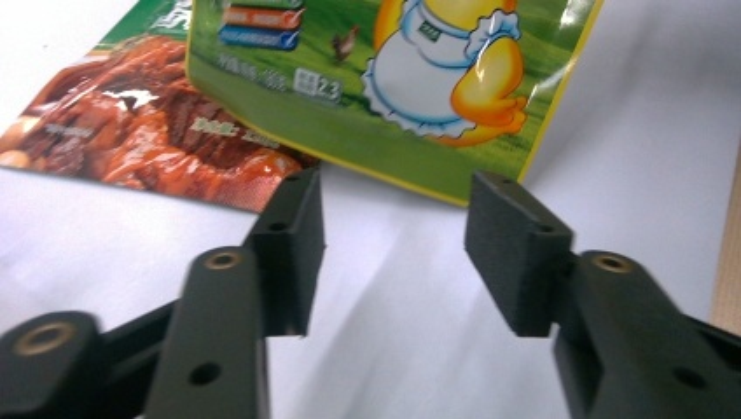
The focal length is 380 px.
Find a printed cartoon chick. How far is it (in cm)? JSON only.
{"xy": [443, 39], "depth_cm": 14.1}
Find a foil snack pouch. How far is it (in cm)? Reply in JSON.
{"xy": [408, 88], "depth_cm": 14.7}
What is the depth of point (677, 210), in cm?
15.9
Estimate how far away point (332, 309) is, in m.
0.14
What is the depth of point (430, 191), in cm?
15.6
